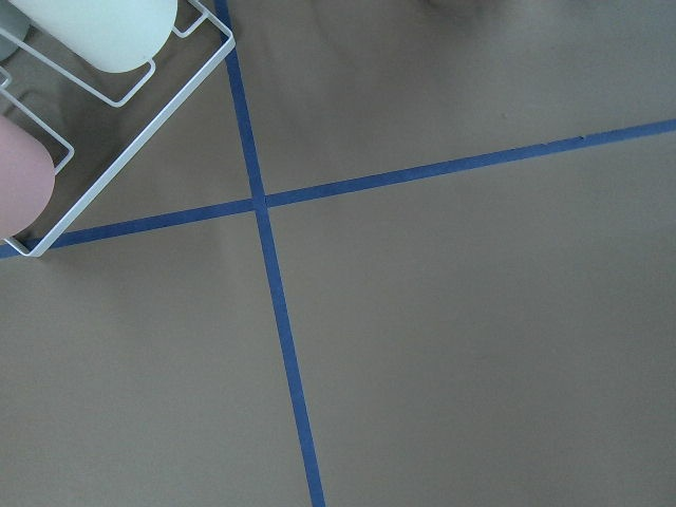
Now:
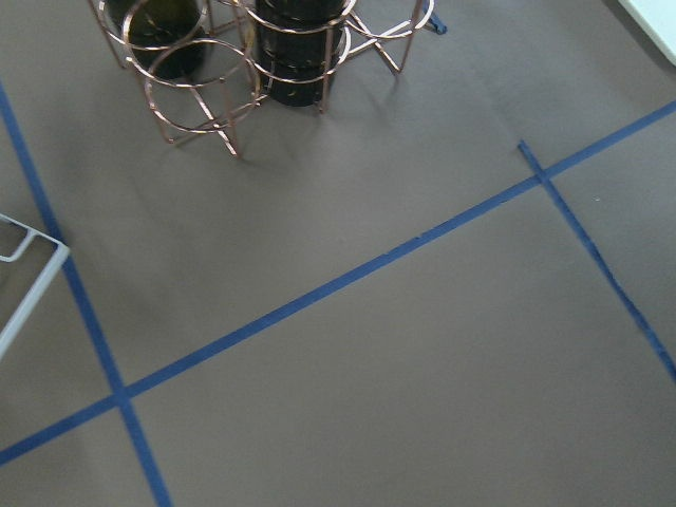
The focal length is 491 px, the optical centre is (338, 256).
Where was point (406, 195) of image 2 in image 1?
[583, 88]
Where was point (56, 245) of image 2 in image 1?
[224, 36]
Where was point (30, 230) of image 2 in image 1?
[204, 11]
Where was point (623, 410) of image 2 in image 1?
out of view
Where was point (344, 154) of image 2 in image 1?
[534, 24]
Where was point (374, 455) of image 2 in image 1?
[473, 327]
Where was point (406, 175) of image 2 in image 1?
[590, 67]
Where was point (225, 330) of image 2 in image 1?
[368, 170]
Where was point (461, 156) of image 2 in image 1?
[653, 64]
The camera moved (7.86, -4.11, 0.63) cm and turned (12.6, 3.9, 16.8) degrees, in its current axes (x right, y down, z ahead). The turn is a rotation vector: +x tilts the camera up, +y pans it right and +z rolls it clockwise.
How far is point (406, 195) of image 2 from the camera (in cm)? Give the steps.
Same point in image 1: (583, 88)
Lens distortion: small
With the camera's turn undone = (583, 88) rotated by (-12.6, -3.9, -16.8) degrees = (491, 151)
Parallax in x = 491 - 406 = 85 px
Pixels from centre = 491 - 338 = 153 px
Depth = (focal length × move right - pixels from centre × move ahead) / parallax = (491 × 7.86 - 153 × 0.63) / 85 = (3859.26 - 96.39) / 85 = 3762.87 / 85 = 44.3 cm
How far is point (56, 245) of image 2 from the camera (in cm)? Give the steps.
Same point in image 1: (224, 36)
Lens distortion: small
With the camera's turn undone = (224, 36) rotated by (-12.6, -3.9, -16.8) degrees = (155, 195)
Parallax in x = 155 - 56 = 99 px
Pixels from centre = 155 - 338 = -183 px
Depth = (focal length × move right - pixels from centre × move ahead) / parallax = (491 × 7.86 - (-183) × 0.63) / 99 = (3859.26 - (-115.29)) / 99 = 3974.55 / 99 = 40.1 cm
